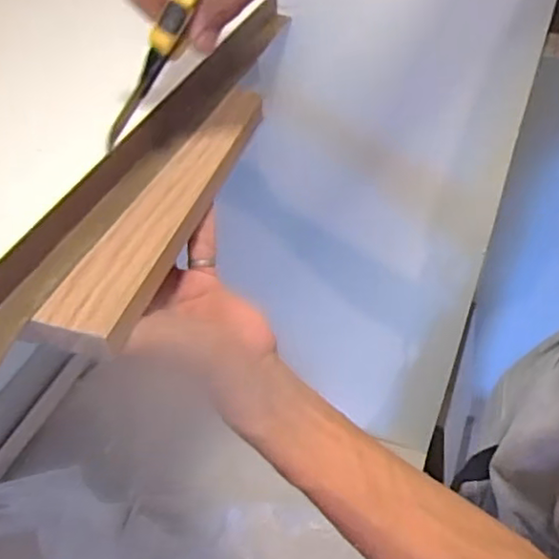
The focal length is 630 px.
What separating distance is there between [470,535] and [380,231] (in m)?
0.408

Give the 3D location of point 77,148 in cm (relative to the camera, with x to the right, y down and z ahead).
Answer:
(-20.9, -13.6, 68.4)

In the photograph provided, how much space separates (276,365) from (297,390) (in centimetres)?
1.9

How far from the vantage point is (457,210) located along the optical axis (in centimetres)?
61.5

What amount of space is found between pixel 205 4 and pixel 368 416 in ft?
2.091

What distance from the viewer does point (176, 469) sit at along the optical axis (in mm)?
913

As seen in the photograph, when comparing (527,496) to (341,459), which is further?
(527,496)

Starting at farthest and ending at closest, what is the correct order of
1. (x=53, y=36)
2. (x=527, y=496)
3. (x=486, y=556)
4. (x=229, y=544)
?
(x=229, y=544) > (x=53, y=36) > (x=527, y=496) > (x=486, y=556)

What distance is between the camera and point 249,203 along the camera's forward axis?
2.265ft

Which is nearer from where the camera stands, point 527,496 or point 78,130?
point 527,496

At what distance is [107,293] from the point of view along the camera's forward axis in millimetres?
314

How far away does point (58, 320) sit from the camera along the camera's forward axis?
0.303 meters

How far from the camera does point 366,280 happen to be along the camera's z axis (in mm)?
728

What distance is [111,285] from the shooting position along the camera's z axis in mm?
318

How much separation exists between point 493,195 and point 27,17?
0.465 meters

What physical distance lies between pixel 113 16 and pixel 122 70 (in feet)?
0.169

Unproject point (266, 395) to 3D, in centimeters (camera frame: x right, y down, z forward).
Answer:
(-0.7, 6.4, 34.6)

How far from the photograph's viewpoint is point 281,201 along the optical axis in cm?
68.6

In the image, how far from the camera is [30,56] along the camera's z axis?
2.070 feet

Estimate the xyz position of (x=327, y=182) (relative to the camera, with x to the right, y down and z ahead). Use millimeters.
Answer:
(52, -102, 669)

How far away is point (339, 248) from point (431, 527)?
418 mm

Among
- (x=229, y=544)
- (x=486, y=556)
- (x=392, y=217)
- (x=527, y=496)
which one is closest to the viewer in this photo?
(x=486, y=556)

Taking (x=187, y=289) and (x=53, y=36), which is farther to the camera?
(x=53, y=36)
